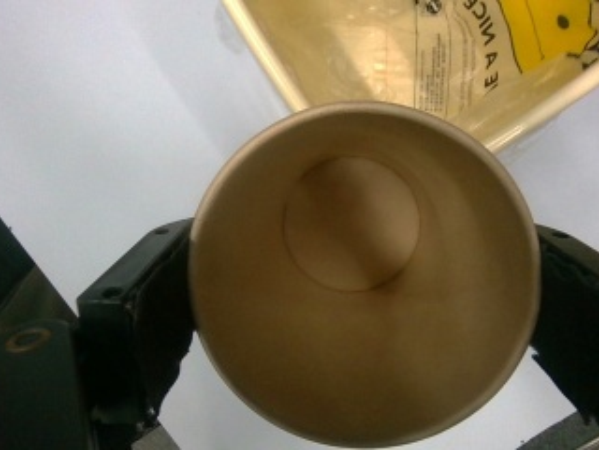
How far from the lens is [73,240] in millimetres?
344

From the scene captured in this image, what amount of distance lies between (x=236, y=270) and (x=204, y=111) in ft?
0.828

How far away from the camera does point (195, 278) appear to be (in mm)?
84

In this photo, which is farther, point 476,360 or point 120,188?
point 120,188

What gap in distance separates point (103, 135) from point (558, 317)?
342 millimetres

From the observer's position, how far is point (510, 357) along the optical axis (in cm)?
8.0

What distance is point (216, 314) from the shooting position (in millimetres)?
89

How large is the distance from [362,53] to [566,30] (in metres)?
0.138

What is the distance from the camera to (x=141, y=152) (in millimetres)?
333

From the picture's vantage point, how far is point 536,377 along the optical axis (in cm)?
34.0

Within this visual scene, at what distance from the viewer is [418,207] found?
0.155 meters

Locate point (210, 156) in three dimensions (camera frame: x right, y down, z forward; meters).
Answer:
(-0.072, -0.055, 0.331)

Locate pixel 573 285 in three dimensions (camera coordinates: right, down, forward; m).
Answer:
(0.051, 0.011, 0.074)

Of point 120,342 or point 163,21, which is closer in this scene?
point 120,342

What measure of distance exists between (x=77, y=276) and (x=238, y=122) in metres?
0.187

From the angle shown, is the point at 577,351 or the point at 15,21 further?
the point at 15,21

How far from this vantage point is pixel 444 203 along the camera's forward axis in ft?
0.382

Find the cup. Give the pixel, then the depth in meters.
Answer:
(365, 272), 0.165 meters
